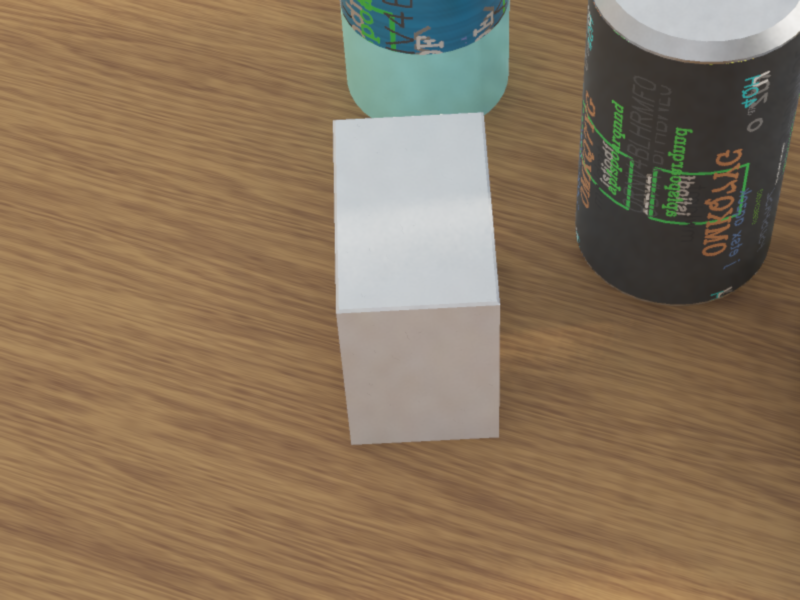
distance from camera to the spot at pixel (417, 280) = 520 mm
the spot at pixel (774, 113) to the box at (416, 278) dist = 117 mm
lens-to-box at (416, 278) distance = 521 mm
direct distance the spot at pixel (375, 170)–the spot at pixel (434, 256) = 38 mm
the spot at pixel (434, 256) depth value = 525 mm
the spot at pixel (358, 242) depth estimate = 530 mm
camera-to-spot at pixel (774, 113) distance = 531 mm
